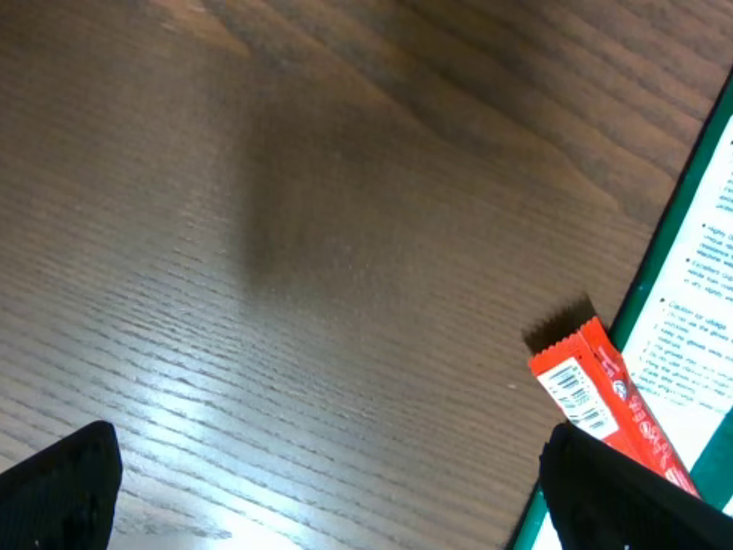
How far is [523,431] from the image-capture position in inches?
8.41

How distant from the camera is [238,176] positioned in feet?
0.616

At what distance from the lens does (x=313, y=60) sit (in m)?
0.187

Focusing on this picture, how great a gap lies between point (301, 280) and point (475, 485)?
11.4cm

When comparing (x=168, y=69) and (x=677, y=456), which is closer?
(x=168, y=69)

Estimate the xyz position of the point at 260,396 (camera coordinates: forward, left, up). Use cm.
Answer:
(19.7, 4.3, -4.9)

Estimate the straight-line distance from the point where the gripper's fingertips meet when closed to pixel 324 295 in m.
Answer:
0.105

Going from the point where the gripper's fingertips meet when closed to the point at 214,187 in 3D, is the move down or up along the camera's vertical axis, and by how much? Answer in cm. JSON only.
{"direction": "up", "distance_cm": 6.8}

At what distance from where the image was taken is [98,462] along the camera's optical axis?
8.7 centimetres

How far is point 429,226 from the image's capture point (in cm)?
20.0

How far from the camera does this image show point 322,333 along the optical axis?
0.198m

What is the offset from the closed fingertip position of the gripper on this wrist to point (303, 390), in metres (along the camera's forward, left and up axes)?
(0.105, 0.018, -0.013)

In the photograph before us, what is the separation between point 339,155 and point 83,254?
106 millimetres

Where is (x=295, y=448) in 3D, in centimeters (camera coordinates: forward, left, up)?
(20.2, 2.9, -7.1)

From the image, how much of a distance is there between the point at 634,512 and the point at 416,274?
13.6 cm

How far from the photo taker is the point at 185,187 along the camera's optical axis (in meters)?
0.185

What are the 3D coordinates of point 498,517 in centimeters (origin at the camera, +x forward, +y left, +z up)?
(21.6, -5.6, -10.4)

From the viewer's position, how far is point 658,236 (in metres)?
0.211

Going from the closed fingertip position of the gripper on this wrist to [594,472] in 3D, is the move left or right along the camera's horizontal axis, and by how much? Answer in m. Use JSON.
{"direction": "right", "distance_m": 0.044}

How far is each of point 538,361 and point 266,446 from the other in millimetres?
115

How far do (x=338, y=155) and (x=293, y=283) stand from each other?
5.3 centimetres

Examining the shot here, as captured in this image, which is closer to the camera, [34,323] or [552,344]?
[34,323]

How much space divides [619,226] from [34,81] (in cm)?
23.5

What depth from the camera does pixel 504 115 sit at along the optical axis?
7.83 inches
